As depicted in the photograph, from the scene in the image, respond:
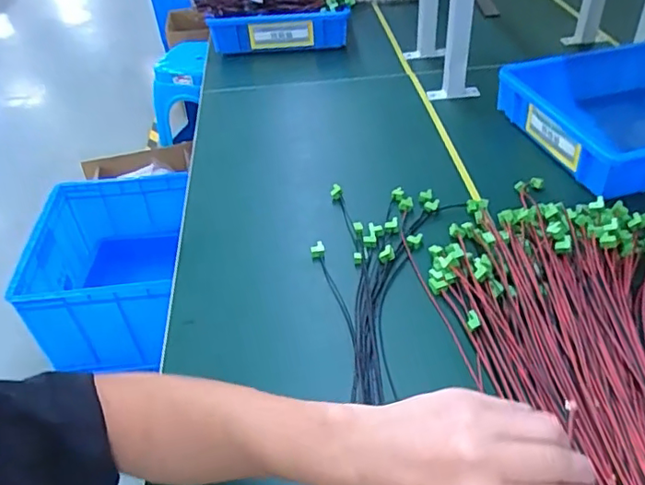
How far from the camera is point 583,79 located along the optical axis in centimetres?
93.7

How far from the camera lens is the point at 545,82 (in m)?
0.918

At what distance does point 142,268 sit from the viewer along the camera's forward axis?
54.27 inches

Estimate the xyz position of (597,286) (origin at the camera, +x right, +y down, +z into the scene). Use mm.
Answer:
(290, 47, 586)

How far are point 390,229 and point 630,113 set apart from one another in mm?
550

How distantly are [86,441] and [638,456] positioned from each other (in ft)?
1.403

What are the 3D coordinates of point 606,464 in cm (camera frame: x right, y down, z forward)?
(23.2, 18.1, 44.6)

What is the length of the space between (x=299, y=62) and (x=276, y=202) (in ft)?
1.650

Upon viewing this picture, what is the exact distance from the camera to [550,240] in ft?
2.065

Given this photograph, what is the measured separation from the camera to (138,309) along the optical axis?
1061 mm

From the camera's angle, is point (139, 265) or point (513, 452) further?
point (139, 265)

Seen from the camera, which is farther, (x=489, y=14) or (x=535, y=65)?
(x=489, y=14)

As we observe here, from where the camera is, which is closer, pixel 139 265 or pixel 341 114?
pixel 341 114

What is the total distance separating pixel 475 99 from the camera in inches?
39.08

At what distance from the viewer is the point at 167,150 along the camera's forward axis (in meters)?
1.566

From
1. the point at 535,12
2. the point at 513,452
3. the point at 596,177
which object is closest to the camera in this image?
the point at 513,452

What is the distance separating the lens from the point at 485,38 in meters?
1.351

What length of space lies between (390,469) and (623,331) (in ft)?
1.107

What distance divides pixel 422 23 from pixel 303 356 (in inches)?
34.72

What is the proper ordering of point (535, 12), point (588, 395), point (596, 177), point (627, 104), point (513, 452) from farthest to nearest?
point (535, 12) > point (627, 104) > point (596, 177) > point (588, 395) > point (513, 452)

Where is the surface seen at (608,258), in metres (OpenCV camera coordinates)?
(0.316, 0.018, 0.617)

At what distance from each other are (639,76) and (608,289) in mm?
550

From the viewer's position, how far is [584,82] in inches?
36.92
